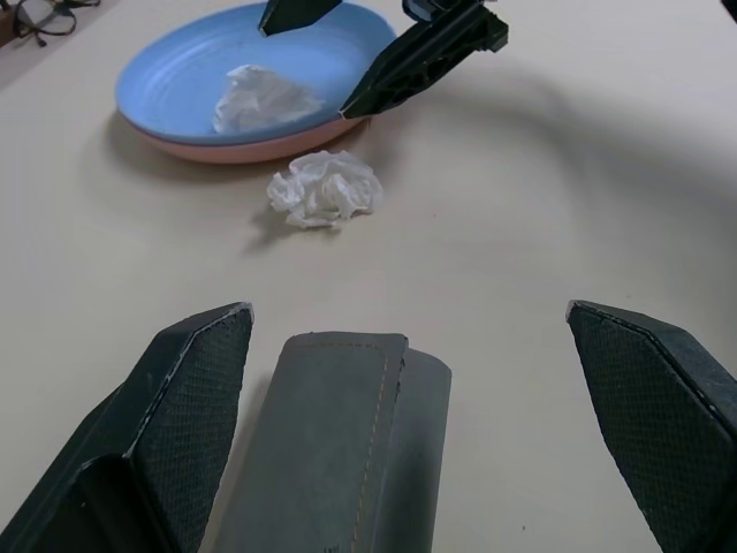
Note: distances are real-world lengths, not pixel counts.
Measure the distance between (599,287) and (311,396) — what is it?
0.447 feet

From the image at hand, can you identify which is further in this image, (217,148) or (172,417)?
(217,148)

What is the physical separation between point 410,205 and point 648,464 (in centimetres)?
19.2

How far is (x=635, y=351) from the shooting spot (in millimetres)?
78

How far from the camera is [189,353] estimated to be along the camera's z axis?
0.071 metres

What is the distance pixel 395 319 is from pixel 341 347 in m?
0.049

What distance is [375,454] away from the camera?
0.449ft

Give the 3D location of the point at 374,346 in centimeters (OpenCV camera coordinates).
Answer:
(0.1, 2.3, 15.9)

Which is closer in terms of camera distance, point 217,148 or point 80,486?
point 80,486

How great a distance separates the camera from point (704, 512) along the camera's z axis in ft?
0.205

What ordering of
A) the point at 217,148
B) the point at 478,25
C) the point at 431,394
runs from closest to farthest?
the point at 431,394
the point at 478,25
the point at 217,148

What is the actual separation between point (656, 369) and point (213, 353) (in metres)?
0.073

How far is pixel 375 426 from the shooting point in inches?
5.57

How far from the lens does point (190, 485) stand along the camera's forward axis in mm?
69

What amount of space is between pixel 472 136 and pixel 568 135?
0.057m

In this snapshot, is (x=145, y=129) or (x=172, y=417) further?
(x=145, y=129)

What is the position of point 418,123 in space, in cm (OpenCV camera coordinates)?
(3.1, -10.1, 29.8)

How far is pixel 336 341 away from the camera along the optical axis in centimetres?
16.4

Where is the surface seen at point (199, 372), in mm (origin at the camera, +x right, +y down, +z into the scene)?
(-28, 15, 74)

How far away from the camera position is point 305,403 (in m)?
0.151

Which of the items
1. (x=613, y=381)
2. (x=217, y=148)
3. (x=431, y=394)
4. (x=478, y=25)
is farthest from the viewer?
(x=217, y=148)

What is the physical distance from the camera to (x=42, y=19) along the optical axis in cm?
49.0
